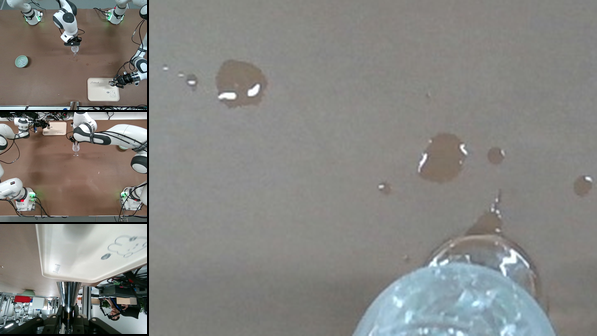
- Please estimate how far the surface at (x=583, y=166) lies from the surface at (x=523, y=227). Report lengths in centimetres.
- Roughly 4.8 cm.
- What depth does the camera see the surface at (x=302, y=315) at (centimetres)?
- Roughly 38.8 cm.
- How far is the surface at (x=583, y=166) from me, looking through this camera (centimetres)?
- Roughly 35.1 cm.
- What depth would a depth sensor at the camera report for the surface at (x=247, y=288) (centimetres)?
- Roughly 39.5 cm.
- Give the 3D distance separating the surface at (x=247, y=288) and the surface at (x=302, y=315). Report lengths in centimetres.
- Roughly 3.7 cm.
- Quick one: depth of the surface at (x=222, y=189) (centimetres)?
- Roughly 39.8 cm.
